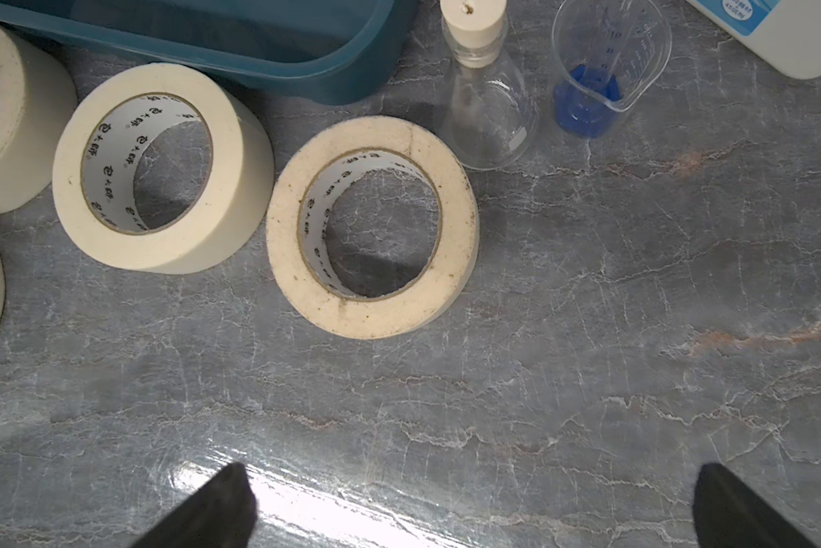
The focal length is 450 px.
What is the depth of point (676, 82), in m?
0.287
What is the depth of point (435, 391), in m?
0.266
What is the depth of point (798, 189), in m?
0.272
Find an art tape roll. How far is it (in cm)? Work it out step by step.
Pixel: (359, 147)
Edges: (344, 122), (399, 333)
Span in the image = sqrt((399 - 344)^2 + (333 - 122)^2) = 218 px
Actual span: about 11.5 cm
Depth = focal length * actual span / span in the image = 450 * 11.5 / 218 = 23.7 cm
